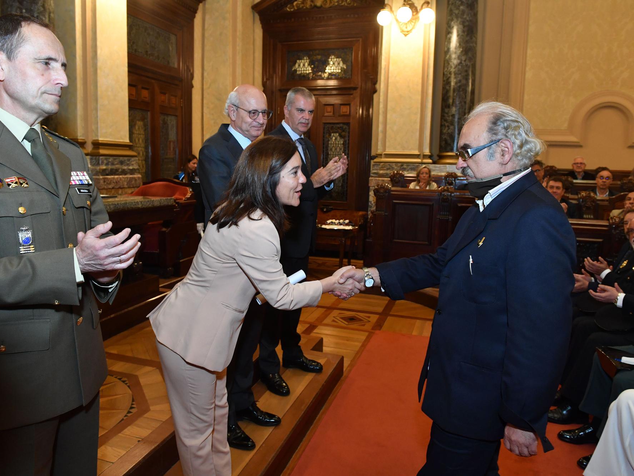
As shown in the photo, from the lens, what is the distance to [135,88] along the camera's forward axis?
7183 mm

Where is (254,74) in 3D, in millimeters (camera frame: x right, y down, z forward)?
(-1168, -3039, 9116)

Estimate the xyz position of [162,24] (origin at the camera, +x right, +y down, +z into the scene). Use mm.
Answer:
(-2389, -3310, 7576)

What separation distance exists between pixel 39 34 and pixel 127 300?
324 cm

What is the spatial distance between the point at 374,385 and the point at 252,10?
7.77m

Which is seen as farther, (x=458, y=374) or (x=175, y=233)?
(x=175, y=233)

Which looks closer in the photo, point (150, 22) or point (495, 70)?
point (150, 22)

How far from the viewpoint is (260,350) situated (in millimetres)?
3040

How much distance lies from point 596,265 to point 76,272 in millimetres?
3757

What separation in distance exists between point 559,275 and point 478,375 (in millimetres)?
407

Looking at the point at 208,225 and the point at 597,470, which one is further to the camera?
the point at 597,470

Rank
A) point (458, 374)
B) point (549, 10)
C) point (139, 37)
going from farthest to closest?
1. point (549, 10)
2. point (139, 37)
3. point (458, 374)

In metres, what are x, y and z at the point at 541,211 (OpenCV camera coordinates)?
(0.69, -0.08, 1.53)

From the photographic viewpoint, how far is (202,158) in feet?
8.52

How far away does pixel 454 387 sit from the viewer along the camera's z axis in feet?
5.36

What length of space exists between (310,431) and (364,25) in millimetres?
7514

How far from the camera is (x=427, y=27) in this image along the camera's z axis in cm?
784

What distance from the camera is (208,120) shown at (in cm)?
865

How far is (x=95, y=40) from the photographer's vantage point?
5.55 meters

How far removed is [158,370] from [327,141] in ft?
21.6

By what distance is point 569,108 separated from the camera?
909 centimetres

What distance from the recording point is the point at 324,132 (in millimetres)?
9162

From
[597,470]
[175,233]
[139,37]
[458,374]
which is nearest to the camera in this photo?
[458,374]
